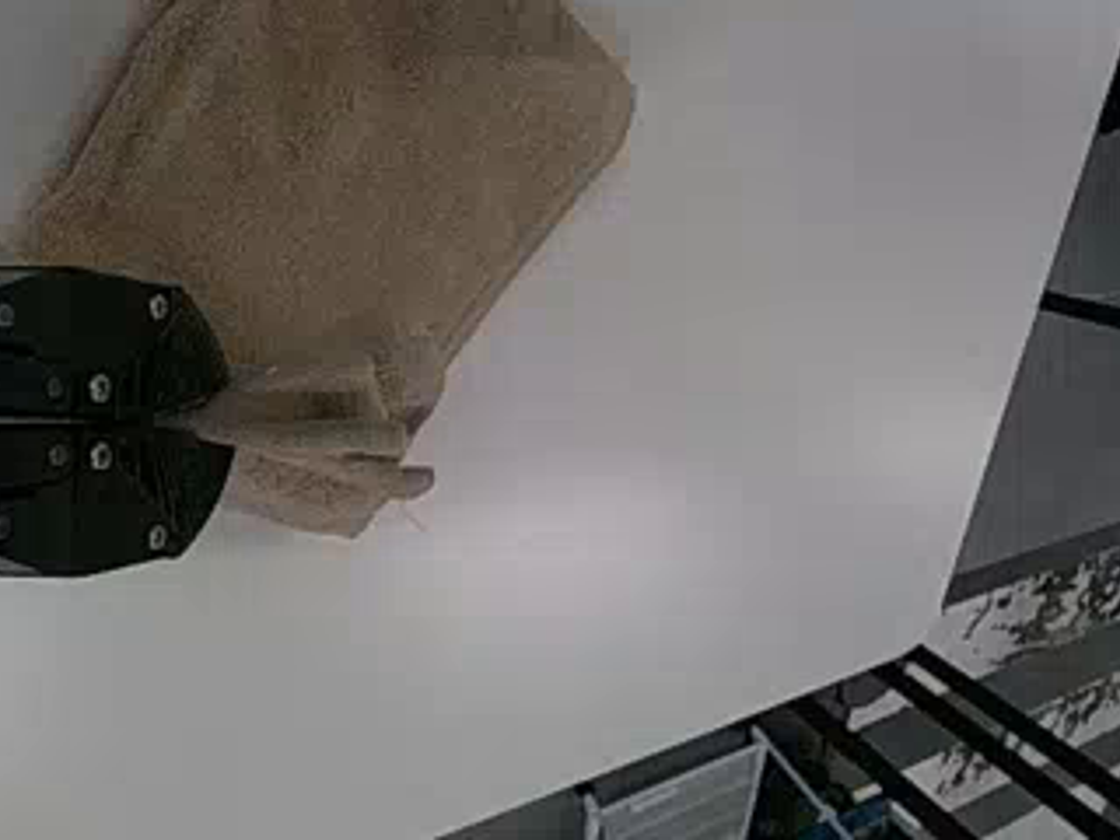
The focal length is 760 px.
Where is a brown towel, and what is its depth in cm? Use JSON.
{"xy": [337, 152], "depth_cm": 29.6}
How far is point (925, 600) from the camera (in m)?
0.642
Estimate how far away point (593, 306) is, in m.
0.385
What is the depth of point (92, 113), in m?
0.264
